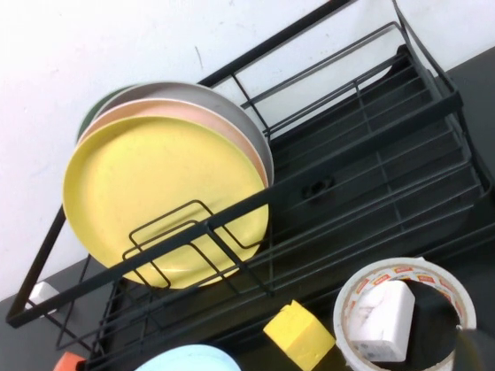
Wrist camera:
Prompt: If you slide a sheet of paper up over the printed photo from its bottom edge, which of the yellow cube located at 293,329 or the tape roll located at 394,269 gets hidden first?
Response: the yellow cube

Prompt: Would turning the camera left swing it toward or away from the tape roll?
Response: away from

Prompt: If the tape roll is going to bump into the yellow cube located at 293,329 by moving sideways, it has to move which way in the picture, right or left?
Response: left

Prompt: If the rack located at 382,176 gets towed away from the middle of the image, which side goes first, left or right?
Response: right

